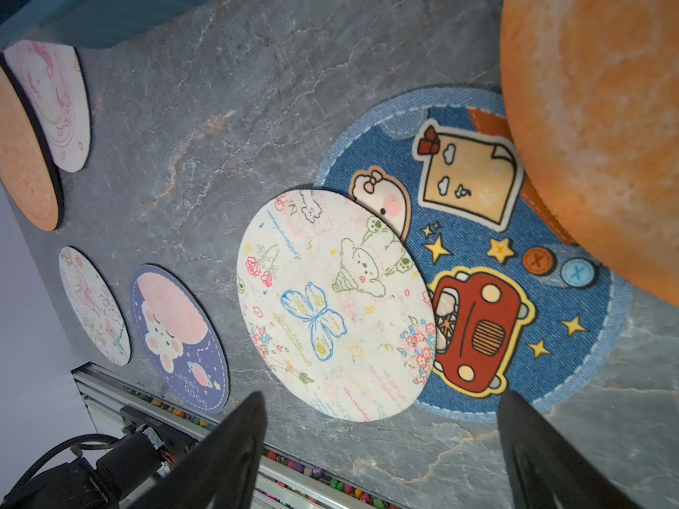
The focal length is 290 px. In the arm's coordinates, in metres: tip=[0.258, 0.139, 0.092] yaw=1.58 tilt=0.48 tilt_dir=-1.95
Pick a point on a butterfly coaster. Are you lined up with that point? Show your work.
Butterfly coaster: at (337, 303)
Going straight down, the gripper lands at: (441, 305)
Gap right in the image ~ -0.072 m
Gap up in the image ~ -0.016 m
Image right, in the arm's axes = (cos(yaw), sin(yaw)) = (cos(1.58), sin(1.58)) = (-0.009, 1.000)
Image up, in the arm's axes = (-sin(yaw), cos(yaw)) = (-1.000, -0.009)
Move = gap right * image right + gap up * image up = -0.072 * (-0.009, 1.000) + (-0.016) * (-1.000, -0.009) = (0.017, -0.072) m
Goal = tip + move = (0.258, 0.139) + (0.017, -0.072) = (0.275, 0.067) m
Distance to move = sqrt(0.017**2 + (-0.072)**2) = 0.074 m
Lined up (within 0.02 m)? 0.074 >= 0.02, so no
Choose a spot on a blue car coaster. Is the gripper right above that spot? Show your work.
Blue car coaster: at (500, 264)
Going straight down, the gripper lands at: (441, 305)
Gap right in the image ~ 0.028 m
Gap up in the image ~ 0.028 m
Image right, in the arm's axes = (cos(yaw), sin(yaw)) = (cos(1.58), sin(1.58)) = (-0.009, 1.000)
Image up, in the arm's axes = (-sin(yaw), cos(yaw)) = (-1.000, -0.009)
Move = gap right * image right + gap up * image up = 0.028 * (-0.009, 1.000) + 0.028 * (-1.000, -0.009) = (-0.028, 0.028) m
Goal = tip + move = (0.258, 0.139) + (-0.028, 0.028) = (0.230, 0.167) m
Distance to move = sqrt((-0.028)**2 + 0.028**2) = 0.040 m
Lined up (within 0.02 m)? 0.040 >= 0.02, so no
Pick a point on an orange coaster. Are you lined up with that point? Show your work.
Orange coaster: at (655, 153)
Going straight down, the gripper lands at: (441, 305)
Gap right in the image ~ 0.077 m
Gap up in the image ~ 0.078 m
Image right, in the arm's axes = (cos(yaw), sin(yaw)) = (cos(1.58), sin(1.58)) = (-0.009, 1.000)
Image up, in the arm's axes = (-sin(yaw), cos(yaw)) = (-1.000, -0.009)
Move = gap right * image right + gap up * image up = 0.077 * (-0.009, 1.000) + 0.078 * (-1.000, -0.009) = (-0.079, 0.076) m
Goal = tip + move = (0.258, 0.139) + (-0.079, 0.076) = (0.179, 0.215) m
Distance to move = sqrt((-0.079)**2 + 0.076**2) = 0.110 m
Lined up (within 0.02 m)? 0.110 >= 0.02, so no
